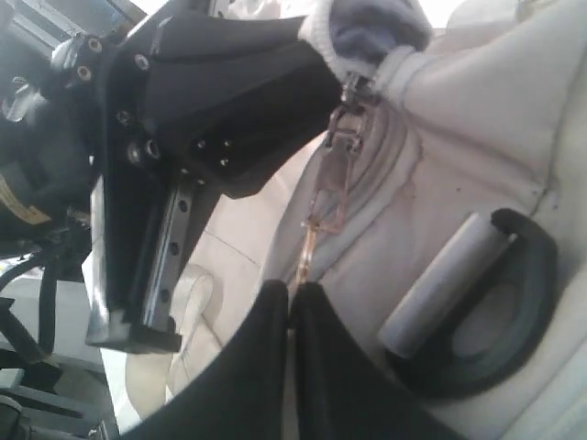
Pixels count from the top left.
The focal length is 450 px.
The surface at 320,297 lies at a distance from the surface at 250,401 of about 0.043 m.
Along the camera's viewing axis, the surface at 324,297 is 0.108 m out.
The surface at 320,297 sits 0.108 m from the camera.
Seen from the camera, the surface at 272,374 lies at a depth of 0.077 m.
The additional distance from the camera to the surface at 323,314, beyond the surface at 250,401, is 0.031 m.
